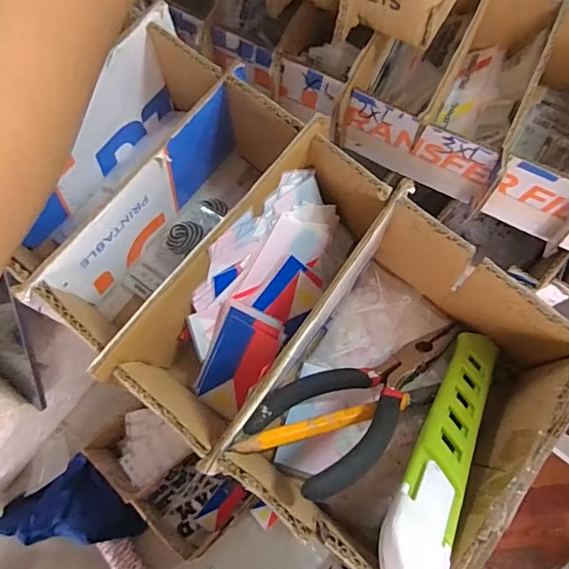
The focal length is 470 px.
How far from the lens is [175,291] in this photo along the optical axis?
23.2cm

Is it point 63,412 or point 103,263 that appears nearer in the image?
point 103,263

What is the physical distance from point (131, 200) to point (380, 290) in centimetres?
15.8

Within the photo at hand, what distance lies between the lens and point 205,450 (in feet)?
0.684

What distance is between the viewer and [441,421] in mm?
229

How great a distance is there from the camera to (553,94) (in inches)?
16.99

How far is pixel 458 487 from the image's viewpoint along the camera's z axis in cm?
20.7

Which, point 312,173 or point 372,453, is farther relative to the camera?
point 312,173

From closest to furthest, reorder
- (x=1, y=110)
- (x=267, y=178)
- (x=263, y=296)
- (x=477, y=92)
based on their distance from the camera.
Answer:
(x=1, y=110) → (x=267, y=178) → (x=263, y=296) → (x=477, y=92)

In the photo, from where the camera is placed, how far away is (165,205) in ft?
0.973

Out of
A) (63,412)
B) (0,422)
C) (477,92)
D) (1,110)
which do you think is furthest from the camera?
(63,412)

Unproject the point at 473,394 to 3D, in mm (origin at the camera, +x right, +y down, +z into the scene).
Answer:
(102, 59, 244)

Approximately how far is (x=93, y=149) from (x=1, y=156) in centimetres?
13.0

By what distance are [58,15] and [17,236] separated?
94 mm

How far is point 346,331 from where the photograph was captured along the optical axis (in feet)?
0.942

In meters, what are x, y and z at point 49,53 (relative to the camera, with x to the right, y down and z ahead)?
(-0.095, -0.094, 0.201)

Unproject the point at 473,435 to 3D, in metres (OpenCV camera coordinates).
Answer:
(0.096, 0.076, 0.229)

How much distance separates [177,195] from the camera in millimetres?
301

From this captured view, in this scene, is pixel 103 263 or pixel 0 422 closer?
pixel 103 263

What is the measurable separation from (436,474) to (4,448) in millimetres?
502

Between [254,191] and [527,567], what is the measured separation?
1.341 meters

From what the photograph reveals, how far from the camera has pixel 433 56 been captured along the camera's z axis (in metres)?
0.420

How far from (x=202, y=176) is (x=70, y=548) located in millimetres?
520
